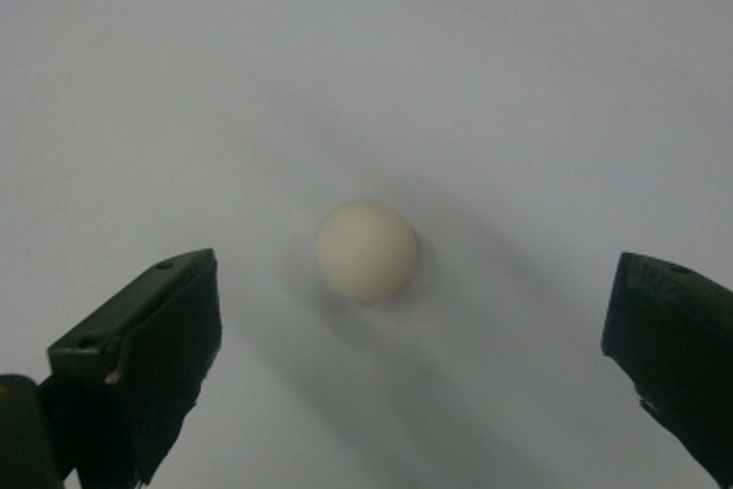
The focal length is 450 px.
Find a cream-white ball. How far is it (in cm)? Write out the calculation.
Position in the image: (367, 245)
Edge pixels: (367, 199), (367, 301)
Apparent size = 301 - 199 = 102 px
Physical size ≈ 4.0 cm
Depth = focal length × physical size / apparent size = 450 × 4.0 / 102 = 17.6 cm
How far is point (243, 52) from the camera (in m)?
0.234
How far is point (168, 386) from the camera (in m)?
0.072
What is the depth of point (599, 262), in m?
0.202
